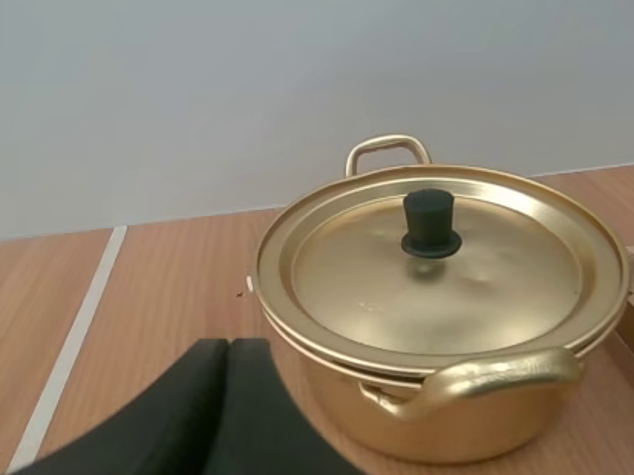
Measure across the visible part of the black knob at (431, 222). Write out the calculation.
Physical size ≈ 3.2 cm
Edge pixels: (431, 189), (431, 258)
Apparent size = 258 - 189 = 69 px
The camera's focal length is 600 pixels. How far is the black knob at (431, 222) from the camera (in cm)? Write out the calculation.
Depth = focal length · physical size / apparent size = 600 · 3.2 / 69 = 27.8 cm
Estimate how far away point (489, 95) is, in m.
0.46
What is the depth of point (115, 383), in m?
0.34
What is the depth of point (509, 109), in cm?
46.2
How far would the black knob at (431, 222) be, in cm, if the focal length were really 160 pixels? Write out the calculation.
Depth = focal length · physical size / apparent size = 160 · 3.2 / 69 = 7.4 cm
